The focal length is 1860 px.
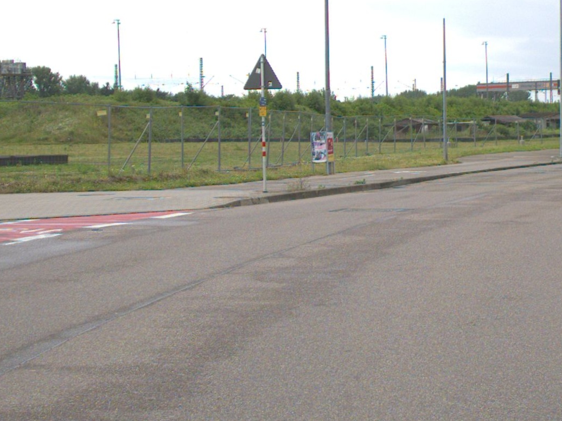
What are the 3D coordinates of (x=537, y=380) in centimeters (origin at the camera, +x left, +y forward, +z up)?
(-143, 1034, -94)

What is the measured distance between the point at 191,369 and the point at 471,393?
1.80 metres

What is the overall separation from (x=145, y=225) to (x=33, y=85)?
1718 cm

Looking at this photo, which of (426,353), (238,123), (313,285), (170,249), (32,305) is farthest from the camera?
(238,123)

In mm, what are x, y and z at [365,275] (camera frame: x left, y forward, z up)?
(-787, 17277, -603)

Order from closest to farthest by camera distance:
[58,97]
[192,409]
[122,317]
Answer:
1. [192,409]
2. [122,317]
3. [58,97]

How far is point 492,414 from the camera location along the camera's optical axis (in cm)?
918

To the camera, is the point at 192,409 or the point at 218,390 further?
the point at 218,390

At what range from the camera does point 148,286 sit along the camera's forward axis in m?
16.2

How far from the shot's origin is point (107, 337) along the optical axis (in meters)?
12.5

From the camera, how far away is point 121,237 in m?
22.3

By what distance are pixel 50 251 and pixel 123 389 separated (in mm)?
10875

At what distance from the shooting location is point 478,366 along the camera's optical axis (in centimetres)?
1095

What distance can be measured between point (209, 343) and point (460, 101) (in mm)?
58255

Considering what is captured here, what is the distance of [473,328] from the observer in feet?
42.4

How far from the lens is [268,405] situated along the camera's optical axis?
31.6ft

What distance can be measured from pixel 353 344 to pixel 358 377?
1.34 m

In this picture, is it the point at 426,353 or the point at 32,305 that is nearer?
the point at 426,353

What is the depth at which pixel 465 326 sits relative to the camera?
514 inches

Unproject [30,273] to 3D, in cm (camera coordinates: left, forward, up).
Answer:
(233, 1745, -58)

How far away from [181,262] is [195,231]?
447cm

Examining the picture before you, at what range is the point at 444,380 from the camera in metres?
10.4

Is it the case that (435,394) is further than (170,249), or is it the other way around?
(170,249)
